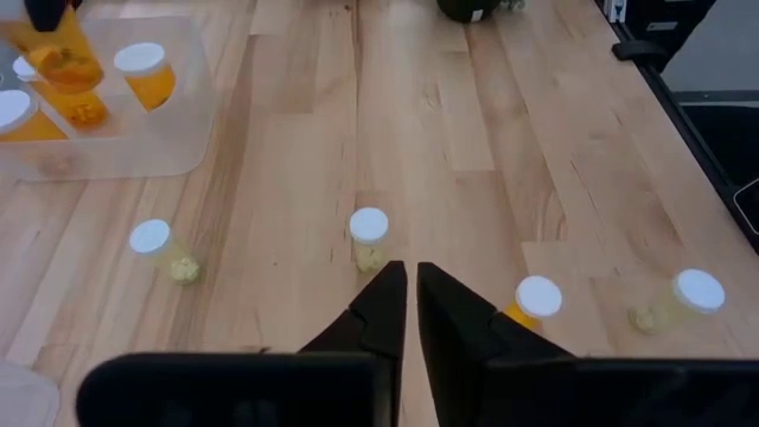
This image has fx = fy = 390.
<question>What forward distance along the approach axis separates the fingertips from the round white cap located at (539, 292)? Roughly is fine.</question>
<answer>0.11 meters</answer>
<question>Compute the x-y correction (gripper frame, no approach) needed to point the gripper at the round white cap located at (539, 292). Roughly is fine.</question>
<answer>right by 0.09 meters, down by 0.07 meters</answer>
